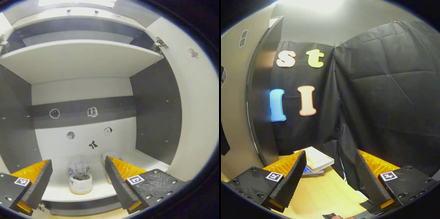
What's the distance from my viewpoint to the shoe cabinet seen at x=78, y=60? 27.8 cm
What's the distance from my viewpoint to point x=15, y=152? 15.2 cm
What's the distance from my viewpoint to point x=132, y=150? 51.2 cm
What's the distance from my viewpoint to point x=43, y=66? 24.1 cm
